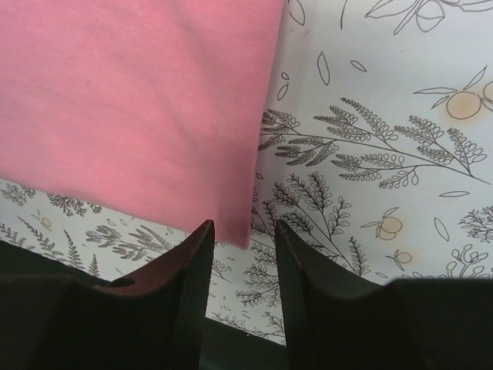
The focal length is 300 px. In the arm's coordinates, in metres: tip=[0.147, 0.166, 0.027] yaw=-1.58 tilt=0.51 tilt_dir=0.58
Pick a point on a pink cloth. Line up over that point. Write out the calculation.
Pink cloth: pixel (132, 99)
Spot straight below the gripper: (253, 211)
Error right in the image ~ -0.064 m
Error up in the image ~ 0.055 m
Image right, in the arm's axes = (cos(yaw), sin(yaw)) = (cos(-1.58), sin(-1.58)) = (-0.009, -1.000)
Image up, in the arm's axes = (-sin(yaw), cos(yaw)) = (1.000, -0.009)
Move = error right * image right + error up * image up = -0.064 * (-0.009, -1.000) + 0.055 * (1.000, -0.009) = (0.056, 0.064) m
Goal = tip + move = (0.147, 0.166) + (0.056, 0.064) = (0.203, 0.230) m
Distance to move = sqrt(0.056**2 + 0.064**2) = 0.085 m
Already lined up (within 0.02 m)? 0.085 >= 0.02, so no
